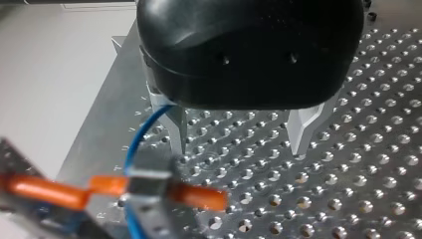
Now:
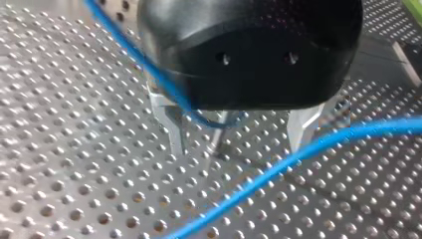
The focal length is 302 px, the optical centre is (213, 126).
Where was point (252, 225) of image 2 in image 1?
out of view
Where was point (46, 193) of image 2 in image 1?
out of view
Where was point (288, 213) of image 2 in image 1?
out of view
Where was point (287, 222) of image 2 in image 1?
out of view
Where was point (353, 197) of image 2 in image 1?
out of view
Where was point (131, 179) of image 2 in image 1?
out of view
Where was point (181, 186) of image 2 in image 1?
out of view
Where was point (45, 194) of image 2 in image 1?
out of view
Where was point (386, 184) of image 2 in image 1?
out of view
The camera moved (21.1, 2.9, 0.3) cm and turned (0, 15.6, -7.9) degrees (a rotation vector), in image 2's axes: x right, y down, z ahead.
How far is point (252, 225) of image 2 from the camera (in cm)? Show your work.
Match in image 1: out of view, so can't triangulate
Estimated depth ≈ 24.3 cm
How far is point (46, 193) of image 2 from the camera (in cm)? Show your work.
Match in image 1: out of view, so can't triangulate
Estimated depth ≈ 22.4 cm
